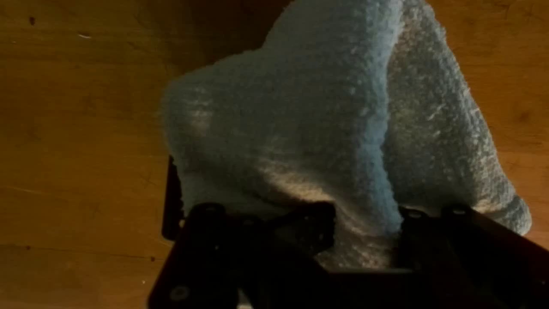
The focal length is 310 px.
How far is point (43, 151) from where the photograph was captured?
29.9 centimetres

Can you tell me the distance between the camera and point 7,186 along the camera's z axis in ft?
1.03

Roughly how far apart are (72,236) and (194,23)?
25.4cm

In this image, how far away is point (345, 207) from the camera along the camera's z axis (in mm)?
128

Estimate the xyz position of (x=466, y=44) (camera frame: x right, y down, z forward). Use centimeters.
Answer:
(15.1, -8.8, 25.0)

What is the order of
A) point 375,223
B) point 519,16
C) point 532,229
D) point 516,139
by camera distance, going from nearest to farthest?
point 375,223 → point 519,16 → point 516,139 → point 532,229

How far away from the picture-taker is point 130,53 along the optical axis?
0.26 meters

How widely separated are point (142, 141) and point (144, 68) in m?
0.07

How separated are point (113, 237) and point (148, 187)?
0.07 metres

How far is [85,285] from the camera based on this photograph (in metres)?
0.35

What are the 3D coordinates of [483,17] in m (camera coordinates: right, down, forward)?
(0.159, -0.107, 0.242)

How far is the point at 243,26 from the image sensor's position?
252mm

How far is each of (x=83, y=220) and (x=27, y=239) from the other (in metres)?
0.07

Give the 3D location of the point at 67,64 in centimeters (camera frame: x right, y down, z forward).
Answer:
(-17.8, -7.8, 26.9)

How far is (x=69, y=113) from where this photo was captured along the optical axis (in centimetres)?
28.4

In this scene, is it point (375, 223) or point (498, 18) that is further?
point (498, 18)

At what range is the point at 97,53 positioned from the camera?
0.26 meters

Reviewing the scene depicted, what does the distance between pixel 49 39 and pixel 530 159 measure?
42.7 centimetres

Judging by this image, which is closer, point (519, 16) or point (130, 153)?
point (519, 16)

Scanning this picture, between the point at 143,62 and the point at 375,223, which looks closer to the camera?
the point at 375,223

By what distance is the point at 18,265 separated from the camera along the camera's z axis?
34.9cm

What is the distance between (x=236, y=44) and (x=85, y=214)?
0.23 metres

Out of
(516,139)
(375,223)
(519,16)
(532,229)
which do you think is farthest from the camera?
(532,229)
